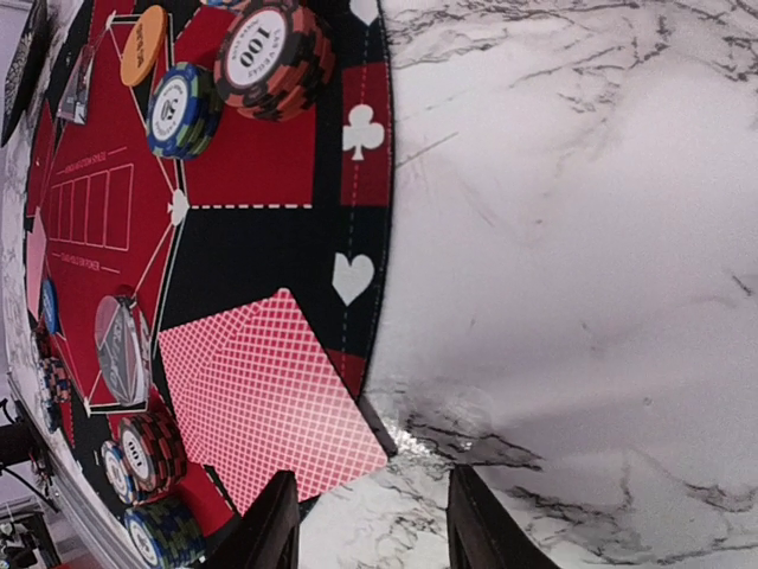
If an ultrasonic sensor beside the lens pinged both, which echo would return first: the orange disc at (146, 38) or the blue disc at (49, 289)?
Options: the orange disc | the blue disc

the orange disc

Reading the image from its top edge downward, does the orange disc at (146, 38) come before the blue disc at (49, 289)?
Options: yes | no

yes

